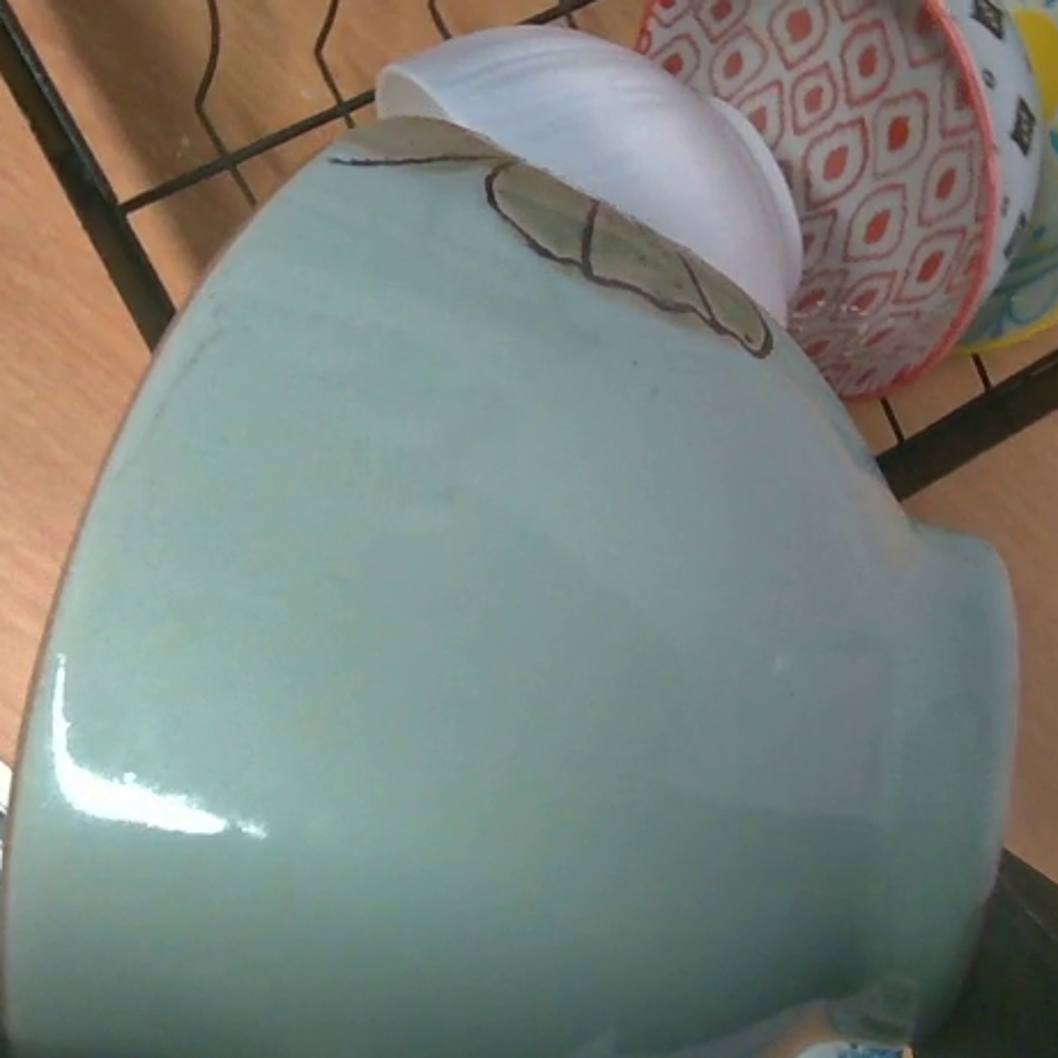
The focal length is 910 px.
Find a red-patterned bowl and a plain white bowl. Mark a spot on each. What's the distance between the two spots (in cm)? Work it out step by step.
Red-patterned bowl: at (863, 90), depth: about 24.2 cm
Plain white bowl: at (571, 102), depth: about 15.9 cm
Gap in the image plane: about 9.2 cm
Depth gap = 24.2 - 15.9 = 8.3 cm
Total distance = sqrt(gap in the image plane^2 + depth gap^2) = sqrt(9.2^2 + 8.3^2) = 12.4 cm
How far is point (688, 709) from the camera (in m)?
0.07
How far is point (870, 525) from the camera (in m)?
0.08
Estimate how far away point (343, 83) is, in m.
0.27
